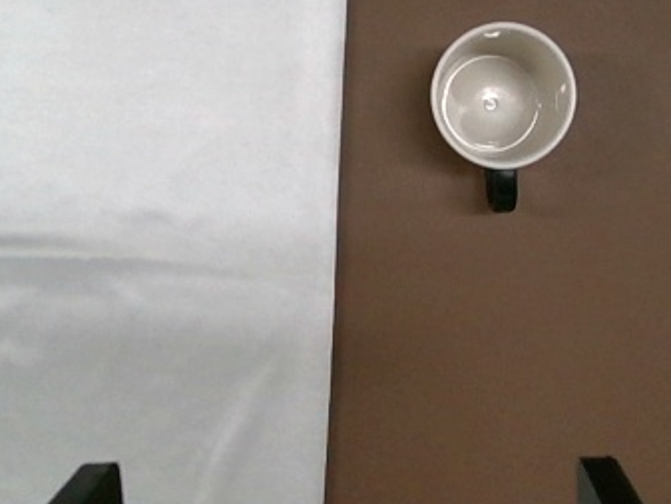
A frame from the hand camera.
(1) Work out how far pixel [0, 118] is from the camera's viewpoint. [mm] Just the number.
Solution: 612
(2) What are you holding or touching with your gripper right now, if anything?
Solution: Nothing, as far as can be seen.
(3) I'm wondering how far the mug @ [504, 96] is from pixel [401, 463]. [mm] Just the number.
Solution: 294
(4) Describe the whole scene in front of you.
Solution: A white, slightly wrinkled cloth covers the left side of the view, and a plain brown surface fills the right side. A mug stands upright on the brown surface near the top, with its dark handle pointing toward the bottom of the view. The dark tips of your gripper show at the two bottom corners.
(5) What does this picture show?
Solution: It shows a mug with a pale inside and a dark handle on a brown surface, next to a white cloth.
